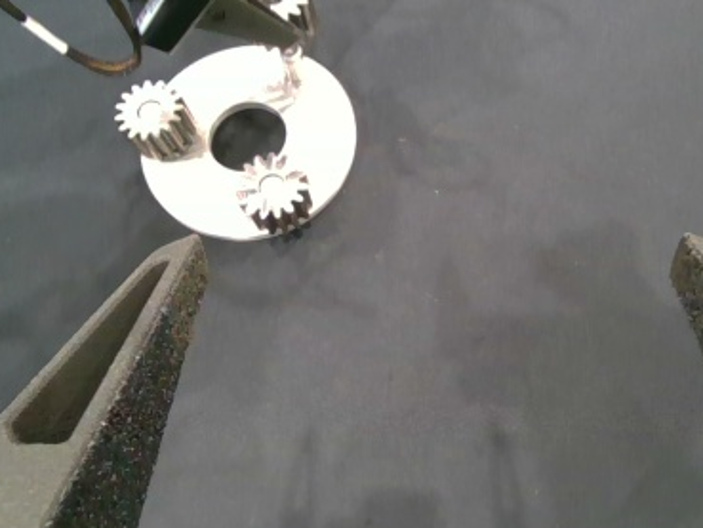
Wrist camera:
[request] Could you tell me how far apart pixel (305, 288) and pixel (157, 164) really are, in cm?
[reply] About 12.9 cm, straight-line.
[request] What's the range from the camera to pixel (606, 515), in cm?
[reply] 31.7 cm.
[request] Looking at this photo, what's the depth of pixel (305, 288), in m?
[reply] I'd estimate 0.375 m.
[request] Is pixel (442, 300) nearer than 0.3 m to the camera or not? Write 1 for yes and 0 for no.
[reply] 0
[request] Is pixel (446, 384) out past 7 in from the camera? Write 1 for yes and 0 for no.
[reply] 1
